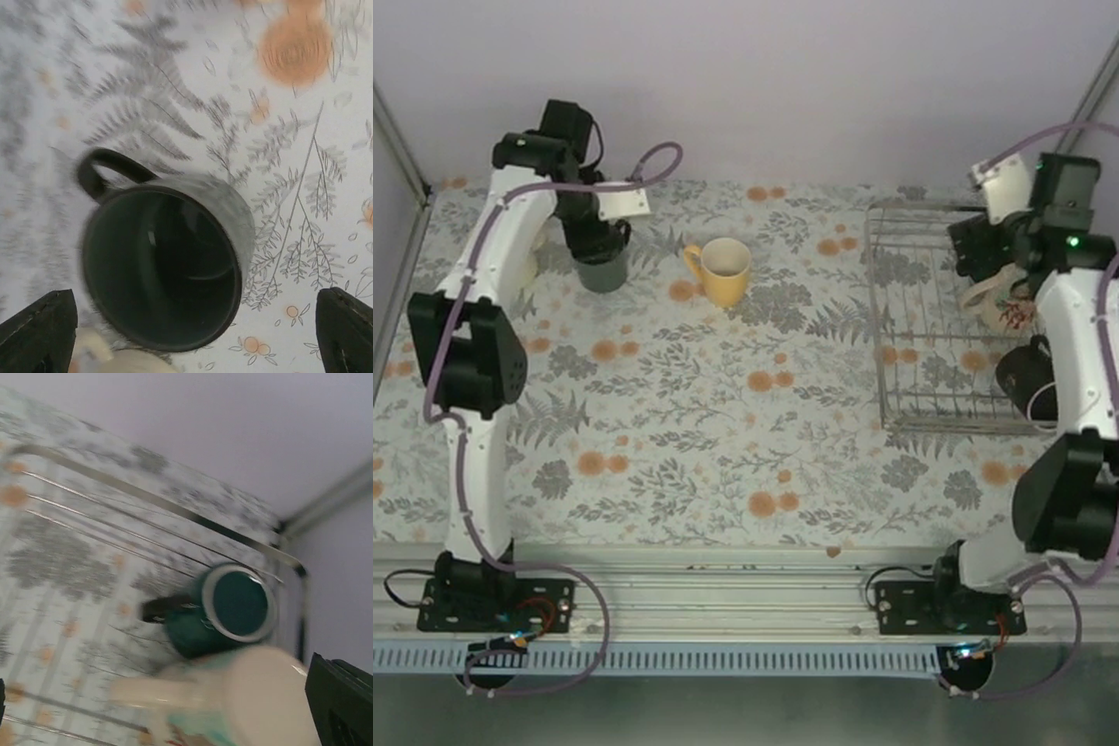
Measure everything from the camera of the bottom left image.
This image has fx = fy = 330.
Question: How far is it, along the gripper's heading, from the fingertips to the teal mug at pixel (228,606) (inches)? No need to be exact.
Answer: 7

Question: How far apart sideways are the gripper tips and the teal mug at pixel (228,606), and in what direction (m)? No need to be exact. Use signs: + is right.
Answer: 0.06

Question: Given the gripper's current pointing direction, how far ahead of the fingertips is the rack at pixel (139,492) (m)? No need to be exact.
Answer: 0.36

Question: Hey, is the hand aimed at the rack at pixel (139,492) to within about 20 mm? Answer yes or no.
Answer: No

